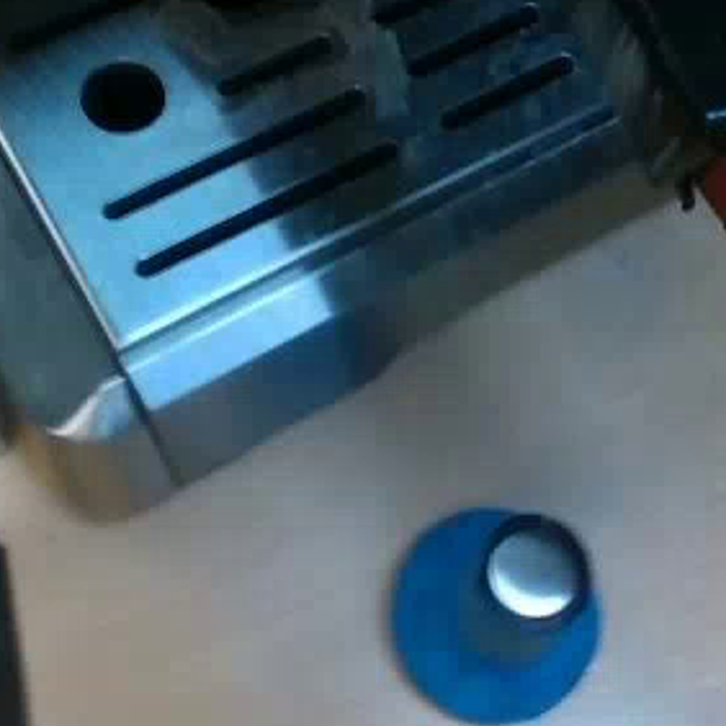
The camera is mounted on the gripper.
If the robot turned its wrist camera as little as possible so that the blue tamper just slipped out of view, would it turn right or left? Format: JSON

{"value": "left"}

If this photo were flipped top-to-bottom, on which side of centre would the blue tamper be: right or left? Format: JSON

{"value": "right"}

